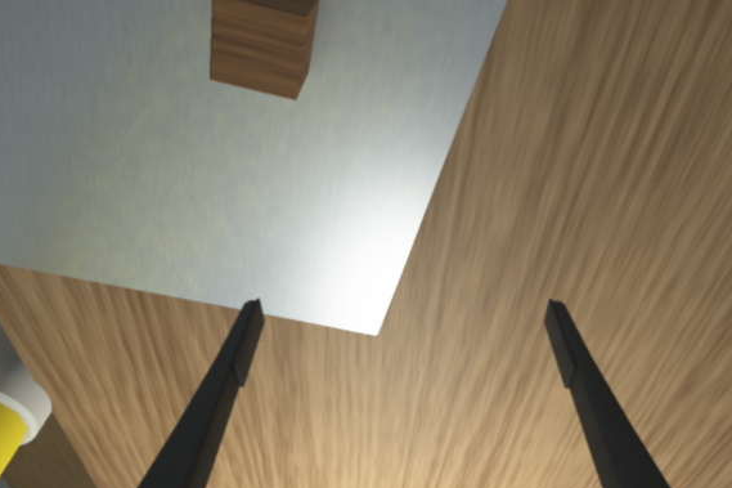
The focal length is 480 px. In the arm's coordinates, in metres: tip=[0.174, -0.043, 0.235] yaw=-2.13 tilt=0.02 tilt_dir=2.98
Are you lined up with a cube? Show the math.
Cube: pixel (261, 35)
Going straight down, the gripper lands at: (402, 94)
Offset right in the picture ≈ -0.052 m
Offset up in the picture ≈ 0.037 m
Picture right, in the arm's axes = (cos(yaw), sin(yaw)) = (cos(-2.13), sin(-2.13)) = (-0.531, -0.848)
Picture up, in the arm's axes = (-sin(yaw), cos(yaw)) = (0.848, -0.531)
Move = offset right × picture right + offset up × picture up = -0.052 × (-0.531, -0.848) + 0.037 × (0.848, -0.531) = (0.059, 0.024) m
Goal = tip + move = (0.174, -0.043) + (0.059, 0.024) = (0.233, -0.019) m
Length of the move = √(0.059² + 0.024²) = 0.064 m
Lined up (within 0.02 m)? 0.064 ≥ 0.02, so no
